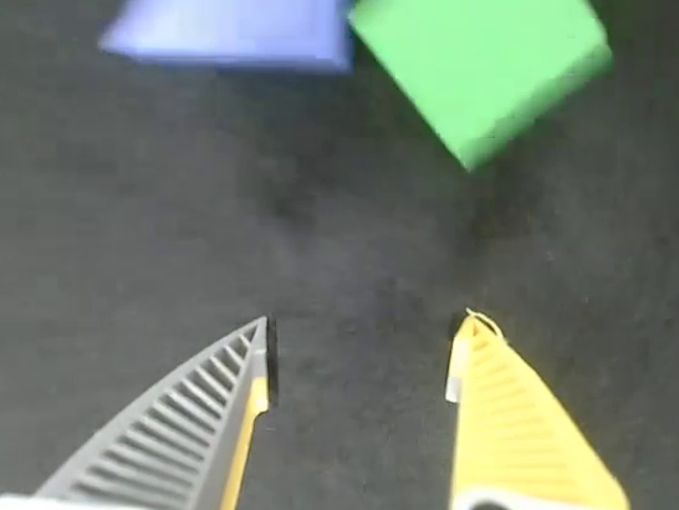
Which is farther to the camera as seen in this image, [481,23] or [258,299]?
[258,299]

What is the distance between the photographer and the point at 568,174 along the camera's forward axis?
136mm

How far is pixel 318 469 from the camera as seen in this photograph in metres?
0.179

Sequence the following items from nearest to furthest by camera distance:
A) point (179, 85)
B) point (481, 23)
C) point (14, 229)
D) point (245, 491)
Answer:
point (481, 23) → point (179, 85) → point (14, 229) → point (245, 491)

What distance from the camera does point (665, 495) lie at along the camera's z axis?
0.168 metres

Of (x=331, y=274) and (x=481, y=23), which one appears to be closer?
(x=481, y=23)

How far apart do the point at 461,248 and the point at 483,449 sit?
2.49 inches

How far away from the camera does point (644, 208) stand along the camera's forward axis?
0.452ft

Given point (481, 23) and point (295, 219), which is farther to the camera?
point (295, 219)

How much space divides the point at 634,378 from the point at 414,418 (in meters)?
0.059

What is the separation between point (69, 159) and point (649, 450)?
17.7 centimetres

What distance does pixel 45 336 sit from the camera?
0.170 metres

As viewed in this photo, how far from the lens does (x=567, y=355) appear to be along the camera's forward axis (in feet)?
0.507

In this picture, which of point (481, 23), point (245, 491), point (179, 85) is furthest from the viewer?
point (245, 491)

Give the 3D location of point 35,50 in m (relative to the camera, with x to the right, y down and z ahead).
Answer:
(-0.074, -0.050, 0.134)

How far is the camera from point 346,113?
0.441 feet

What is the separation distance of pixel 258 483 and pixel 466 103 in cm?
13.5

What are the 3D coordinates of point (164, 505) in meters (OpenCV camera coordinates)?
(-0.024, 0.034, 0.077)

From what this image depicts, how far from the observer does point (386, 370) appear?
0.534 ft

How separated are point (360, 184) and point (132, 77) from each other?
0.202ft

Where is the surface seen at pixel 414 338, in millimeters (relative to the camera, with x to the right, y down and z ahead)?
(21, 23, 158)

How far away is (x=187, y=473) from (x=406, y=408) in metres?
0.094

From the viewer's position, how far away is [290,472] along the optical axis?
18.1cm
